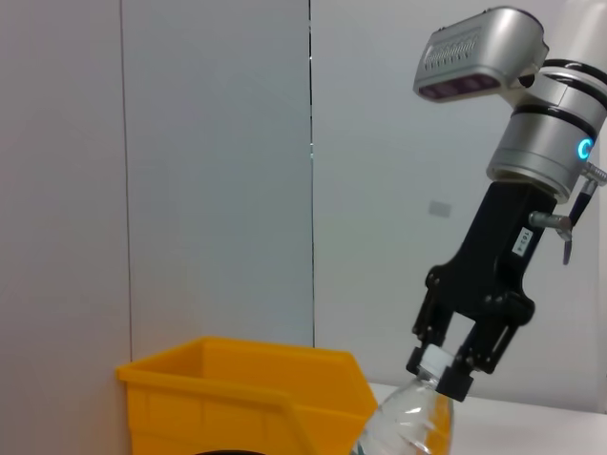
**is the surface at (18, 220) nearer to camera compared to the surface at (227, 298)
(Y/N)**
Y.

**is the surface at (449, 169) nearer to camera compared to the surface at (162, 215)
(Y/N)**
N.

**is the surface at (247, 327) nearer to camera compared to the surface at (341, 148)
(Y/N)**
Y.

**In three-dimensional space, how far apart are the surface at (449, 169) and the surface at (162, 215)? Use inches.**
17.4 in.

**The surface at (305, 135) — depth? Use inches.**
36.0 in.

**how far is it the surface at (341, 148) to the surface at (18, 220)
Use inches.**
22.1 in.

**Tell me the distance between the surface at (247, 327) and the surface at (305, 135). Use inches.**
13.0 in.

